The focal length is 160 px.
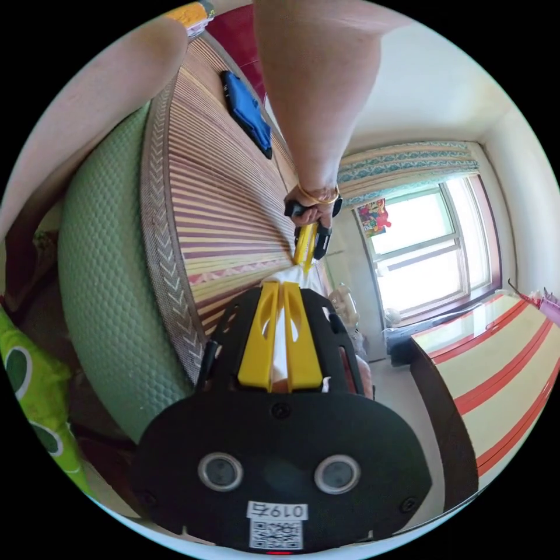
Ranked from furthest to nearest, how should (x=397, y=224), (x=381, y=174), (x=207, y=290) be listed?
1. (x=397, y=224)
2. (x=381, y=174)
3. (x=207, y=290)

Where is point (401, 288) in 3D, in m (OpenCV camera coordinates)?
(2.360, 0.074, 2.692)

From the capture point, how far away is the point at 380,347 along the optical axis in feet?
8.561

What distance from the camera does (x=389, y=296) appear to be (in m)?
2.751

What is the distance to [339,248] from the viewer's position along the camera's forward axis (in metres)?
2.535

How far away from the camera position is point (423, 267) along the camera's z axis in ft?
8.130

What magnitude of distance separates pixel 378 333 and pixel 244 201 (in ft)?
10.168

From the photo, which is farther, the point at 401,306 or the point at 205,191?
the point at 401,306

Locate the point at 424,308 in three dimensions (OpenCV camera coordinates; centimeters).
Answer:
(293.7, 47.8, 253.2)

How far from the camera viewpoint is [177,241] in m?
0.182

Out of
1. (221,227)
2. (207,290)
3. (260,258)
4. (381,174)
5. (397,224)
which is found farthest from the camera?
(397,224)

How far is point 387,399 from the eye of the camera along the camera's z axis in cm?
182.3

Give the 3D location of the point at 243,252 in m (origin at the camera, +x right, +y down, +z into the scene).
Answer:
(-0.073, -0.063, 0.318)

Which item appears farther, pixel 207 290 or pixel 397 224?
pixel 397 224

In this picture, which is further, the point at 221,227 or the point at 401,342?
the point at 401,342

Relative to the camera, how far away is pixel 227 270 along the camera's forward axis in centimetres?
26.4

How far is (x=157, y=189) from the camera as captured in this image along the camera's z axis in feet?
0.509

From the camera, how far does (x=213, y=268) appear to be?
0.764 feet

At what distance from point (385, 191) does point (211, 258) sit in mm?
2911

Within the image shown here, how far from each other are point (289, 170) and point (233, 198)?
149.2 cm

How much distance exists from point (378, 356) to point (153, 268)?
138.13 inches

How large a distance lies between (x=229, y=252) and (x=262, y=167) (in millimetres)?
531

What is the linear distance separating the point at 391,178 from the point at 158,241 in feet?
9.963
